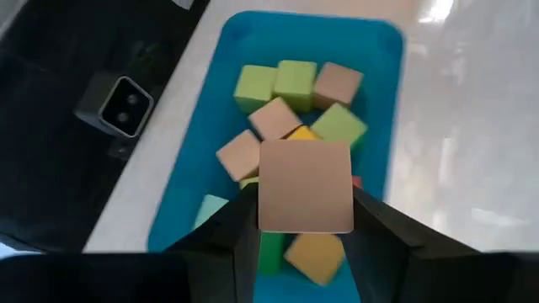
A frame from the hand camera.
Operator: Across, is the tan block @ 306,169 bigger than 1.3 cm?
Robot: yes
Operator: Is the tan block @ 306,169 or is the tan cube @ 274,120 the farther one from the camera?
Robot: I think the tan cube.
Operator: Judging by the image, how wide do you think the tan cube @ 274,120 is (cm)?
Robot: 2.9 cm, roughly.
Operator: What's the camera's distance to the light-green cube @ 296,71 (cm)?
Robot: The depth is 21.3 cm.
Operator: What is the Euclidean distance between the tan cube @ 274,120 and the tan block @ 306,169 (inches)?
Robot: I get 4.6 in.
